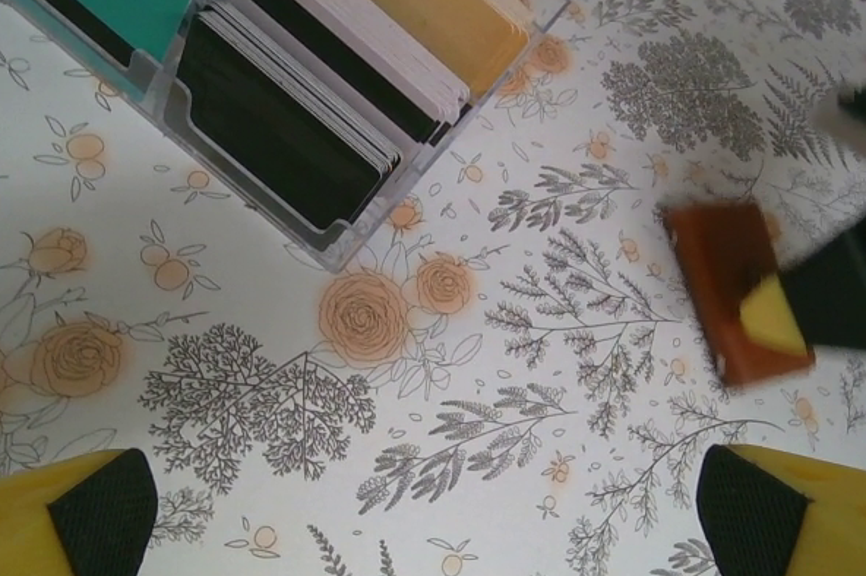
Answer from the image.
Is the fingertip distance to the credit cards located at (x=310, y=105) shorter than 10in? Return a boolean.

True

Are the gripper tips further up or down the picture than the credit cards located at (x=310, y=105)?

Down

